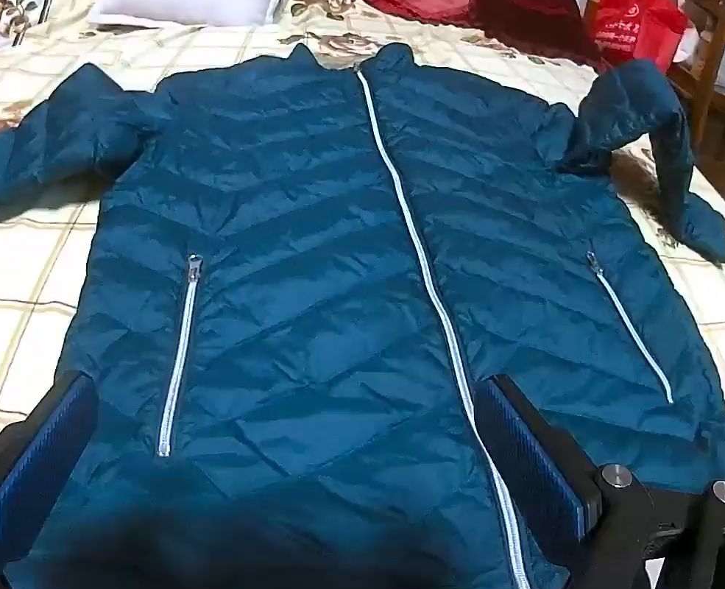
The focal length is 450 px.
Q: Taking 33 centimetres as the threshold, is the spot at (360, 478) beyond it from the camera?
A: No.
Q: What's the range from the camera to the spot at (481, 6)? Spell it out.
A: One hundred five centimetres.
Q: In this picture, how far from the camera is the spot at (318, 191)? Spell it out.
A: Thirty-nine centimetres.
Q: What's the distance between the spot at (318, 191) and the spot at (360, 478)? Spell it out.
A: Twenty-five centimetres.
Q: Who is nearer to the camera, the spot at (506, 185) or the spot at (165, 9)?
A: The spot at (506, 185).
Q: dist the spot at (165, 9) to the spot at (87, 555)? Spell it out.
A: Ninety-five centimetres.
Q: How far from the spot at (506, 185) is the spot at (481, 6)? Spell it out.
A: Ninety-three centimetres.
Q: Can you see whether the spot at (442, 327) or the spot at (87, 555) is farther from the camera?
A: The spot at (442, 327).
